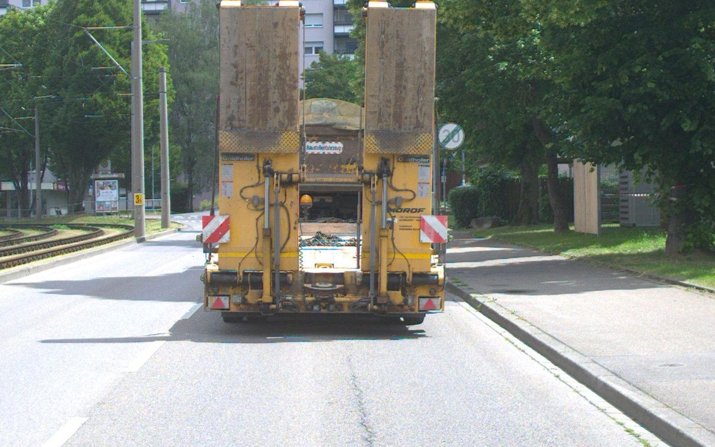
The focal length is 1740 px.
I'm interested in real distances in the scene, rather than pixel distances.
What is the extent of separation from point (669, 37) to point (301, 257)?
1355 cm

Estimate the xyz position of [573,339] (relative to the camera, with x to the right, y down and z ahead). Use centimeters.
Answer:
(209, 112, 1691)

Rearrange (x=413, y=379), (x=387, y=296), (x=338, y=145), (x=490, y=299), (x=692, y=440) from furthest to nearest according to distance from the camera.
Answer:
(x=338, y=145) > (x=490, y=299) > (x=387, y=296) > (x=413, y=379) > (x=692, y=440)

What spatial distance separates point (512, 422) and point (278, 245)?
20.4 feet

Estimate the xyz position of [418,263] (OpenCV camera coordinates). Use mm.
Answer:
(619, 406, 17828)

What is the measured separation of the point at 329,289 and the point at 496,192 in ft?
142

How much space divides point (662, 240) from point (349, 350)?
20.8 metres

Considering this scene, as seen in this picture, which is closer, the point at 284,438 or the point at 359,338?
the point at 284,438

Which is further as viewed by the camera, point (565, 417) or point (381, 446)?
point (565, 417)

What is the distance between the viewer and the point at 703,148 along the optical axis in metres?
30.1

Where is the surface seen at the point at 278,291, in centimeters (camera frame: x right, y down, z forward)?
(-80, 69, 1767)

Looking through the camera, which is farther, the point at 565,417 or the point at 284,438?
the point at 565,417

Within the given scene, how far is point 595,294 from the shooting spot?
77.1ft

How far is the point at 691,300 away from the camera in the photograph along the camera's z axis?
70.6 ft

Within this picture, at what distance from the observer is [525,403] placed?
12741 mm

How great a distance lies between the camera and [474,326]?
789 inches

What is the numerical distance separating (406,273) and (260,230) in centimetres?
155

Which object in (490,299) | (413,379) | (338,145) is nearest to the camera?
(413,379)

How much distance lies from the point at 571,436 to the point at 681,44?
1992 centimetres

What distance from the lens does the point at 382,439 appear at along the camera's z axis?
10.9 meters

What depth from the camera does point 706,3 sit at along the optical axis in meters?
30.5

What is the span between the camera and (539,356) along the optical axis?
16356 millimetres

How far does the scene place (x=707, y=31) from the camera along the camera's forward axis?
96.3ft
